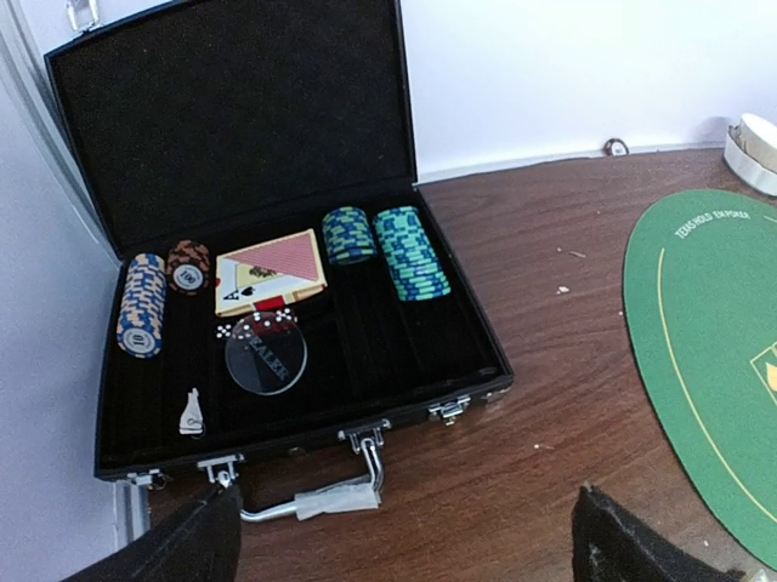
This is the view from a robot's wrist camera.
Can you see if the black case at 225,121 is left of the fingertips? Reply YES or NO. YES
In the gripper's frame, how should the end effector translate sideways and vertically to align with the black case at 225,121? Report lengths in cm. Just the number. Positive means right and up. (-14.8, 10.2)
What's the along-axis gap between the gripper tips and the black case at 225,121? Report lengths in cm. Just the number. 26.6
